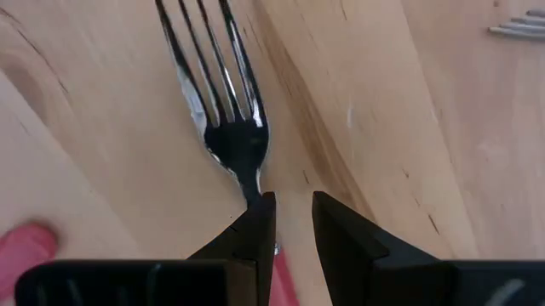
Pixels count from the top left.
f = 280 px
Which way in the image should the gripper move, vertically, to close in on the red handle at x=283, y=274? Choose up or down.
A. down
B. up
A
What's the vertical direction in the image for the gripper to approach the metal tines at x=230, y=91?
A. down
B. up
B
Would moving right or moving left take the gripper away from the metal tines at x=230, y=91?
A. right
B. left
A
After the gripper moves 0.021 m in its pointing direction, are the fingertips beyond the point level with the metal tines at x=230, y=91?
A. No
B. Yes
B
